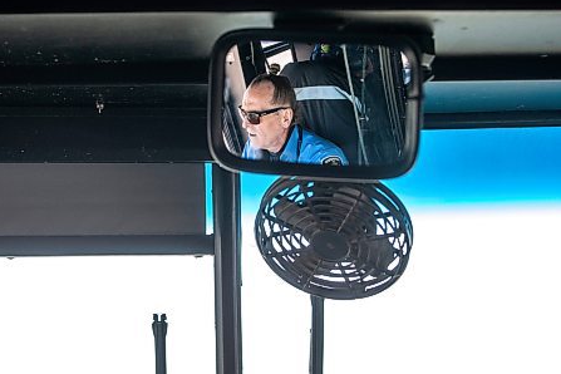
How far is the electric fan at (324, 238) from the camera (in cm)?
393.6
